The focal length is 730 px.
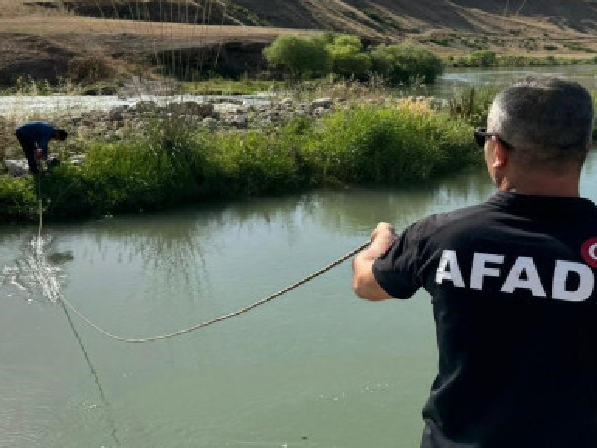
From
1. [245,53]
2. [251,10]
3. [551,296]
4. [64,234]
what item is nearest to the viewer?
[551,296]

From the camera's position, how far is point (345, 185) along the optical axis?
12.8 m

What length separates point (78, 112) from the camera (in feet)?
53.2

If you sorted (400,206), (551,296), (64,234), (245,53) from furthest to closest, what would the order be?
1. (245,53)
2. (400,206)
3. (64,234)
4. (551,296)

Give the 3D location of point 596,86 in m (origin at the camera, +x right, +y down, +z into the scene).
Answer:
(15.61, -7.24, 38.98)

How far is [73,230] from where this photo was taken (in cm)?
977

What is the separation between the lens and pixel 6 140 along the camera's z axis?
11906 millimetres

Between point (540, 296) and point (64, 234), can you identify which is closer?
point (540, 296)

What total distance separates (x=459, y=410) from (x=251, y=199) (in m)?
10.1

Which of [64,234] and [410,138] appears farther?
[410,138]

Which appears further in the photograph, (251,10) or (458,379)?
(251,10)

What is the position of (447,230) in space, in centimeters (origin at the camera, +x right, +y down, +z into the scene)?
(35, 1, 174)

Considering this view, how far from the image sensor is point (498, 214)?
5.52 feet

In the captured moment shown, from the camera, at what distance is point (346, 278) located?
7886 mm

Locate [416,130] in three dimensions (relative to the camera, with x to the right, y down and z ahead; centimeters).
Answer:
(218, -173, 1367)

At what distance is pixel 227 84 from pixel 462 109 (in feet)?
48.9

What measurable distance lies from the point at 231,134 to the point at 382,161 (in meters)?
2.73

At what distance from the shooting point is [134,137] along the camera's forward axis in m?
11.8

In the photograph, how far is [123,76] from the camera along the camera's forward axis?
29.0 meters

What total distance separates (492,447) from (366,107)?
1288 cm

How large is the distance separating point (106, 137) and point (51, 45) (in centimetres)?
2054

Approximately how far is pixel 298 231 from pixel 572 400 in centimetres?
843

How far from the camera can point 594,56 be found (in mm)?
66107
